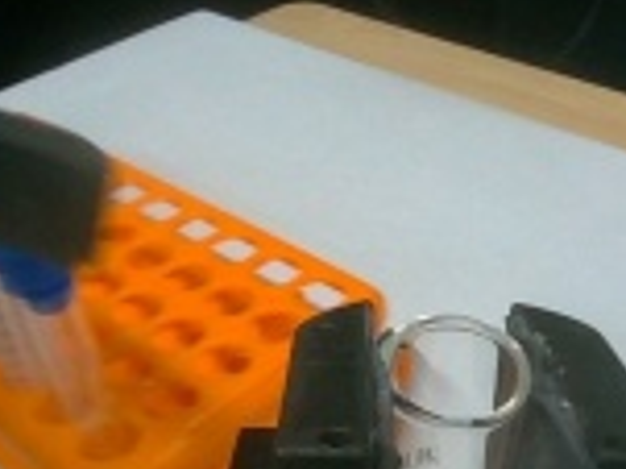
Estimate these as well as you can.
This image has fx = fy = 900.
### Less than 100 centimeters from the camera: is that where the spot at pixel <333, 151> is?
yep

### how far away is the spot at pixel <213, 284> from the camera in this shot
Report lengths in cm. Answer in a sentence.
The spot at pixel <213, 284> is at a depth of 32.3 centimeters.

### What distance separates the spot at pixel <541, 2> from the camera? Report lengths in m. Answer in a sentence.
The estimated depth of the spot at pixel <541, 2> from the camera is 1.590 meters.

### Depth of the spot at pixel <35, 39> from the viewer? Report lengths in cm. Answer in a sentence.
In this image, the depth of the spot at pixel <35, 39> is roughly 131.4 centimeters.

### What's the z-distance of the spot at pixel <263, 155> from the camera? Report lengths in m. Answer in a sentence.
The range from the camera to the spot at pixel <263, 155> is 0.497 meters.

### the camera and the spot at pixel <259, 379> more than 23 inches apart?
nope

